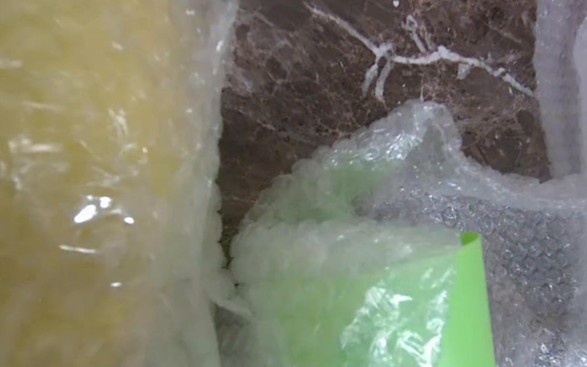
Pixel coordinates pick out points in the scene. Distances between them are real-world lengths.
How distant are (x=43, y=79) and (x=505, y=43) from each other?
0.27 metres

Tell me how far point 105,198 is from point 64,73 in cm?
2.5

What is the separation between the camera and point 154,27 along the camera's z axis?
11.2 centimetres

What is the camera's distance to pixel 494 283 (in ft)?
0.81

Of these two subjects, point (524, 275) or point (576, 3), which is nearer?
point (524, 275)

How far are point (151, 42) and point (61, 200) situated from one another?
39 millimetres

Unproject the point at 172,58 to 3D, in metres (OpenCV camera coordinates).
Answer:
(-0.028, -0.027, 0.115)

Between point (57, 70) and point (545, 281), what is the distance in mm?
279

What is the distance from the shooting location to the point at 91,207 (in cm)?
10.4

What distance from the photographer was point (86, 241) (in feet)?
0.34

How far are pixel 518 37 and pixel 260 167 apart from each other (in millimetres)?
203

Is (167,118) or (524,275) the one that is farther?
(524,275)

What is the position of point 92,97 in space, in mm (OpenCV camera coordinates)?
(-42, -16, 103)

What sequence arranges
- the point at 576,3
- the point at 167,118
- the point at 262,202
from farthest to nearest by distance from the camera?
the point at 576,3, the point at 262,202, the point at 167,118

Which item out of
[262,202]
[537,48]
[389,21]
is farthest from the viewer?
[537,48]

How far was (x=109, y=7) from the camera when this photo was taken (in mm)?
105

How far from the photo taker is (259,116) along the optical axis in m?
0.21

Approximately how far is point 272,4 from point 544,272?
8.65 inches

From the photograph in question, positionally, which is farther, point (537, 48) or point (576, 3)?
point (576, 3)

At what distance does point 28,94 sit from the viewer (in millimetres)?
97

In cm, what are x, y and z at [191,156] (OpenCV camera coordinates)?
(-2.6, -0.6, 12.1)

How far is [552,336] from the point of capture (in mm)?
259

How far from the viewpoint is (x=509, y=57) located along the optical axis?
11.09 inches
